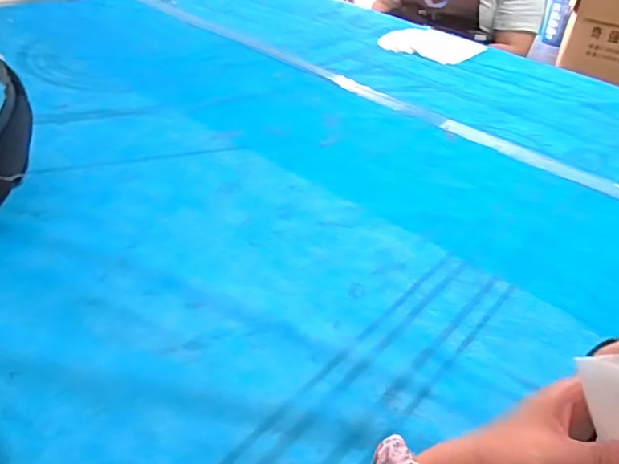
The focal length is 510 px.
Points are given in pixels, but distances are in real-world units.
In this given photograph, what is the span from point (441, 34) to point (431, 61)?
17.1cm

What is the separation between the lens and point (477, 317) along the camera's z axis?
19.51 inches

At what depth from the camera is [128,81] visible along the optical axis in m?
0.924

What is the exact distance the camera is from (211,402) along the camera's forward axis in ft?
1.344

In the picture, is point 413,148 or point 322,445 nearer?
point 322,445

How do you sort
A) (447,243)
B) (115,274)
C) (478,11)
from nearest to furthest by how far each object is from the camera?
(115,274)
(447,243)
(478,11)

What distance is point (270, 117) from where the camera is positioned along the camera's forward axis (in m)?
0.814

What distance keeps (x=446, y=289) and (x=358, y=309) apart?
0.329 ft

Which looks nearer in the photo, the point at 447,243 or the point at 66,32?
the point at 447,243

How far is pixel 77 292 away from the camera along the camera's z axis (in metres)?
0.502

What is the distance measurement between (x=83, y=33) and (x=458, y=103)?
0.754 meters

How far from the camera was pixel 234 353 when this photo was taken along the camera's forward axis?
0.445 metres

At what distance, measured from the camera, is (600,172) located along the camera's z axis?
29.11 inches

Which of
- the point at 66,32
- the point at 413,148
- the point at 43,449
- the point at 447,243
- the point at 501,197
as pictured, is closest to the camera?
the point at 43,449

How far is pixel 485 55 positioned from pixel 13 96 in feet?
3.189

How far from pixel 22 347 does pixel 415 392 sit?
1.070 feet

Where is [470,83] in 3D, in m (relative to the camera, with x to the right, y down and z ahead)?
(0.321, -0.296, 0.995)

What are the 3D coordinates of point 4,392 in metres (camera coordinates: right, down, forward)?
(-0.227, 0.121, 0.416)

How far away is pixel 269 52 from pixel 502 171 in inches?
21.85

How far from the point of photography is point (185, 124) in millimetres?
794

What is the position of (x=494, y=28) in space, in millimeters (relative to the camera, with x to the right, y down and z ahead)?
(540, -595, 1446)

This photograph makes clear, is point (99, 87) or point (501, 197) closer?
point (501, 197)

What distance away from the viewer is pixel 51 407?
40.6 cm
